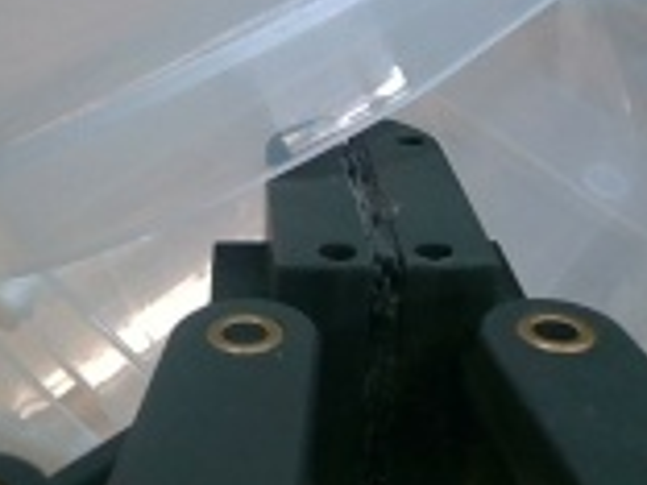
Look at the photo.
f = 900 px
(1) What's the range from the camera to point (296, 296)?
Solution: 8.5 centimeters
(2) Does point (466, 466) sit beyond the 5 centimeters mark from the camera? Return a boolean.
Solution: True
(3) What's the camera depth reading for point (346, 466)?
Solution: 8.7 centimeters
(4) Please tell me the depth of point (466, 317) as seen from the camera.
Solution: 8.5 centimeters
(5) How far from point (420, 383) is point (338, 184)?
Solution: 2.5 centimeters
